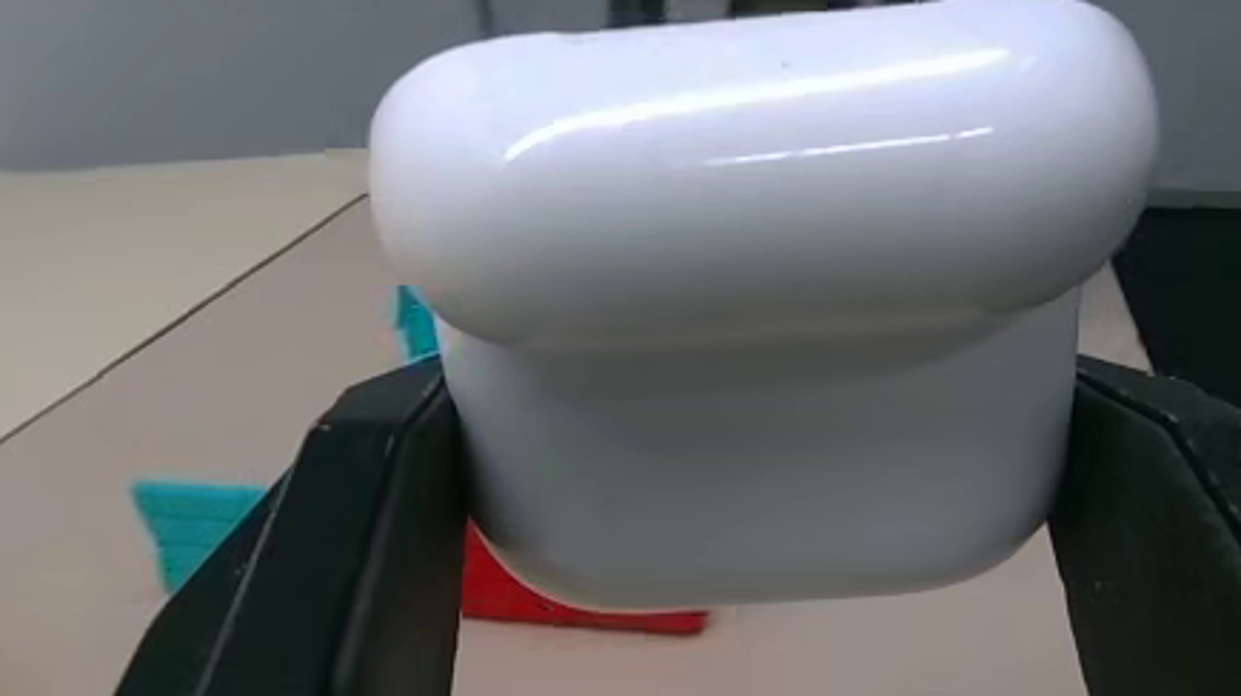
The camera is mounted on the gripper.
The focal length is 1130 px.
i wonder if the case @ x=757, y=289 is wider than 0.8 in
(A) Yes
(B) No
A

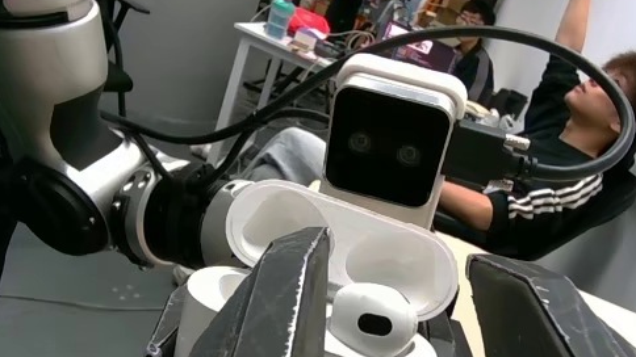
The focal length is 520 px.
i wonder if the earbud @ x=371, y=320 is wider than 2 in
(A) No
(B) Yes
A

